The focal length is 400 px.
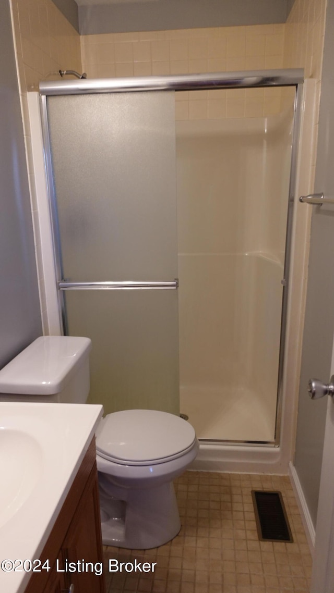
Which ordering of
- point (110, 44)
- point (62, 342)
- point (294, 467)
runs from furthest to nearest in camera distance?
point (110, 44)
point (294, 467)
point (62, 342)

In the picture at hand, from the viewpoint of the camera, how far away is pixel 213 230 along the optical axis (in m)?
2.55

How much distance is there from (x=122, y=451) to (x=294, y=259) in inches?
41.9

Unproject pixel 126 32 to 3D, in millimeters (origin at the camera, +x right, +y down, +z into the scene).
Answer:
(-228, -1474, 2244)

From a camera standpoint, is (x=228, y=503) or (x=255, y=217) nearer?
(x=228, y=503)

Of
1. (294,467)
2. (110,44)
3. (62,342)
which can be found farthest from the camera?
(110,44)

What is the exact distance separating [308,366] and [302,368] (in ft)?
0.32

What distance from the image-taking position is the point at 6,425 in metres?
0.98

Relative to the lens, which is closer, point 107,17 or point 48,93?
point 48,93

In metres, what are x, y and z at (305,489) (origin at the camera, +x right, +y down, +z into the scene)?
(0.59, 0.82, 1.71)

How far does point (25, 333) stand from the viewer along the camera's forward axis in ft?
5.34

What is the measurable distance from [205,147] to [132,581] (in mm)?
2203

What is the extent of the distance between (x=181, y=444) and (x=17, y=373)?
66cm

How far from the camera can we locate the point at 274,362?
2.11 metres

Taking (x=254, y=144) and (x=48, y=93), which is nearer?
(x=48, y=93)

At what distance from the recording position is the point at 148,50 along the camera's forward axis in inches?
89.3

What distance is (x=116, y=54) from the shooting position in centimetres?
229

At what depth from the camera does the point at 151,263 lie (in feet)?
5.95

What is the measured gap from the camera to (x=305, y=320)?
1739mm

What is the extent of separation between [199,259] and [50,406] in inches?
66.3

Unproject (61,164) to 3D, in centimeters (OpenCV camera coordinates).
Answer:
(-46, -57, 175)

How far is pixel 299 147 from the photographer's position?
166 centimetres

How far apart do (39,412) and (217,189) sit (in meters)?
1.86
